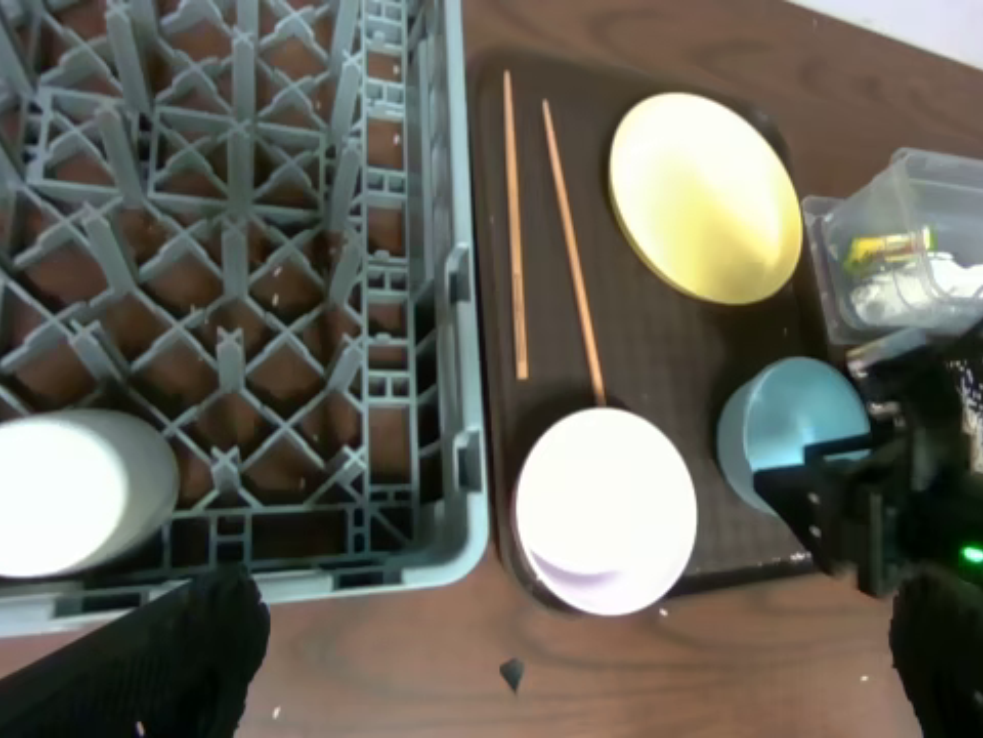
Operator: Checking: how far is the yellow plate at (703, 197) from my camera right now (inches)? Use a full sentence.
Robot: The yellow plate at (703, 197) is at a depth of 21.5 in.
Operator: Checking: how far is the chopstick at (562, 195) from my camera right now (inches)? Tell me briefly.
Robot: The chopstick at (562, 195) is at a depth of 19.3 in.
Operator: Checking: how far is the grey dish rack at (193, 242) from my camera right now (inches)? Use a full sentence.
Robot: The grey dish rack at (193, 242) is at a depth of 14.4 in.
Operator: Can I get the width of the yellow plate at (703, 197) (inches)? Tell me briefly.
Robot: Measured across, the yellow plate at (703, 197) comes to 7.3 in.
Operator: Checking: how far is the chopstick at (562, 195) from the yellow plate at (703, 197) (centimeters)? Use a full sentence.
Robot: The segment joining the chopstick at (562, 195) and the yellow plate at (703, 197) has a length of 12.9 cm.
